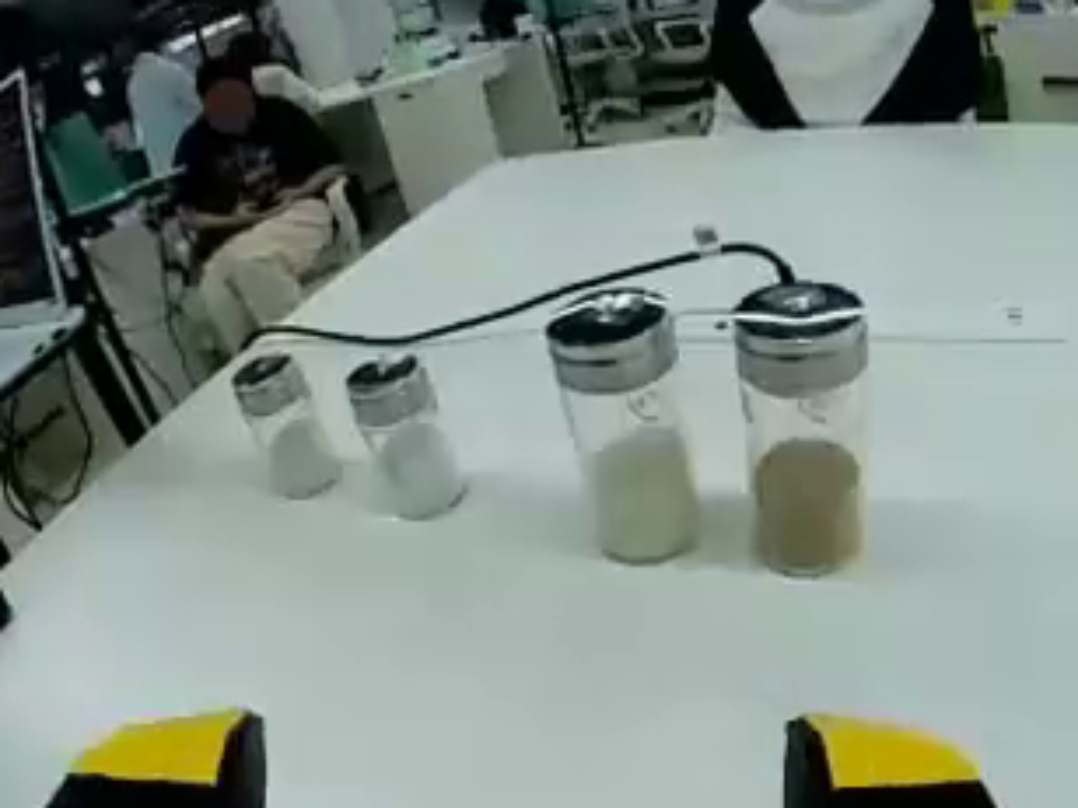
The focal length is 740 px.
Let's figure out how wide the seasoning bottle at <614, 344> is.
The width across the seasoning bottle at <614, 344> works out to 4.6 cm.

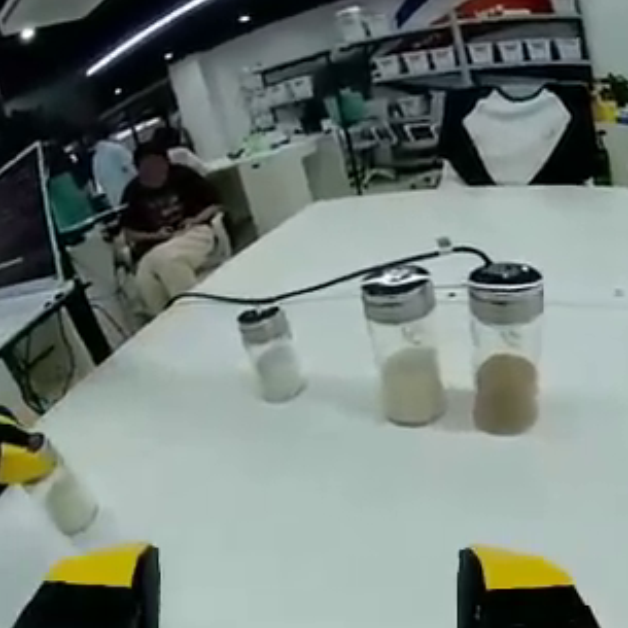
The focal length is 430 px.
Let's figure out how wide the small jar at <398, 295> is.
The width across the small jar at <398, 295> works out to 4.5 cm.

